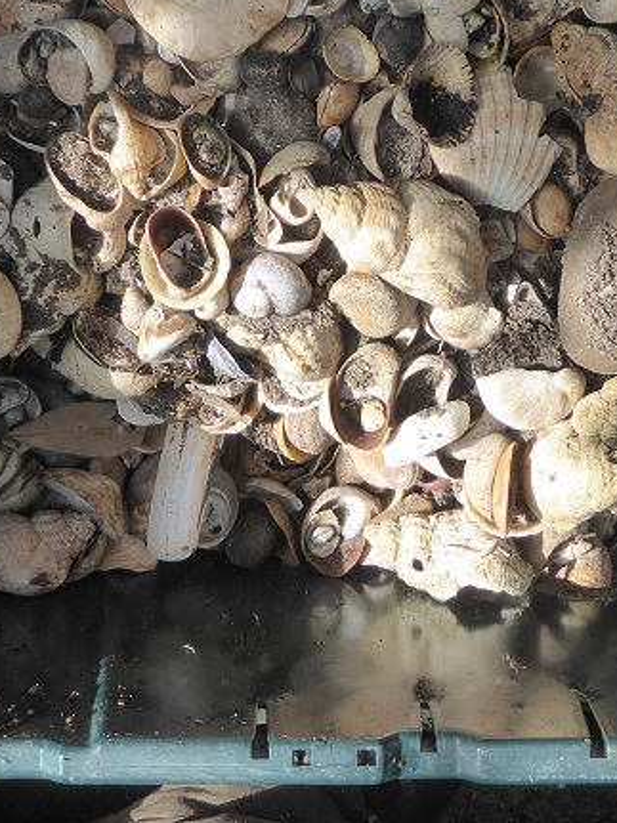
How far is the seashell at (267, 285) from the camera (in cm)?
85.0
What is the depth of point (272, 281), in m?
0.838
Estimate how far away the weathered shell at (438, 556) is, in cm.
95.5
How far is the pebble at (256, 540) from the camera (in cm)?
97.2
